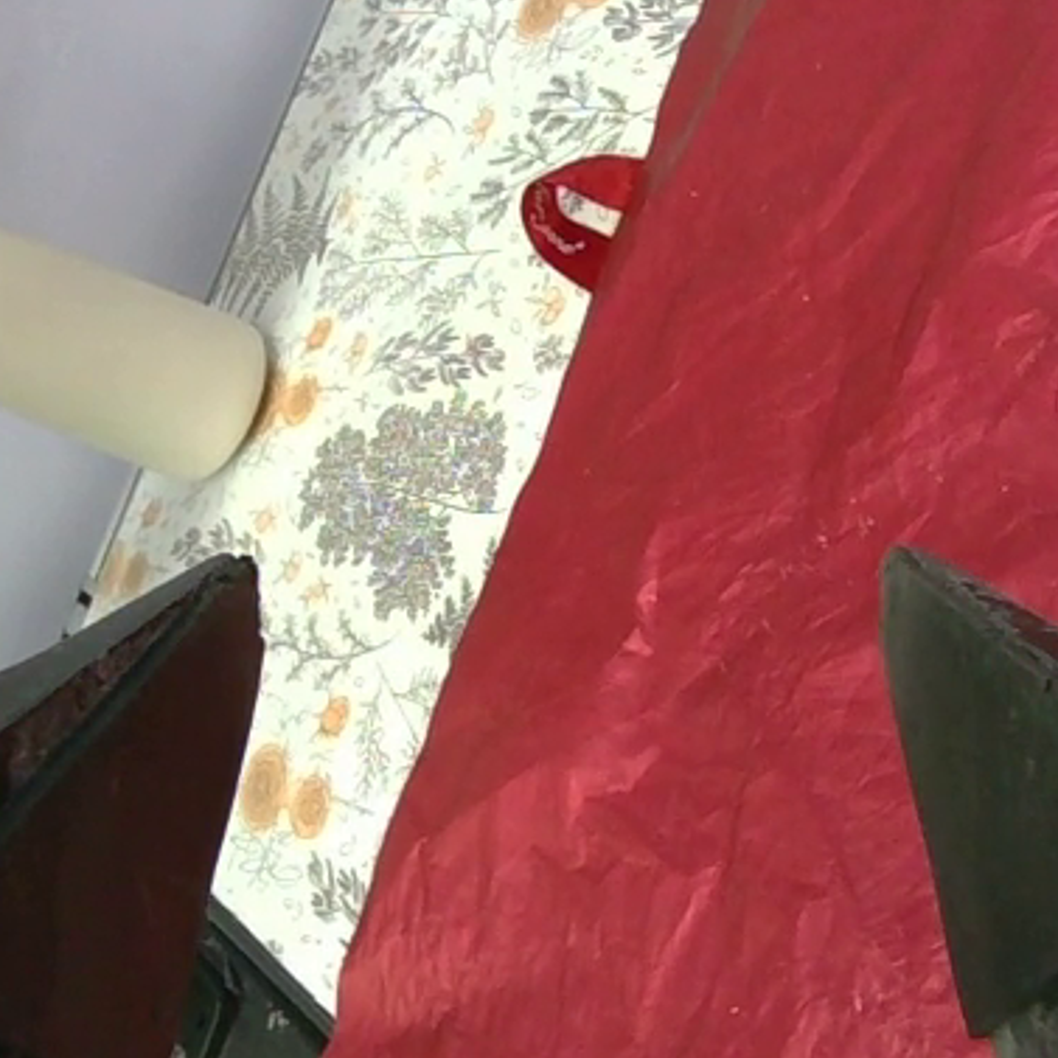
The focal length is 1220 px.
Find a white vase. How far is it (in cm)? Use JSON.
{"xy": [49, 335], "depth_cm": 60.0}
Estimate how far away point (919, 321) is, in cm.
37.7
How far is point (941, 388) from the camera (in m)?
0.366
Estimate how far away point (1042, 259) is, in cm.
35.3
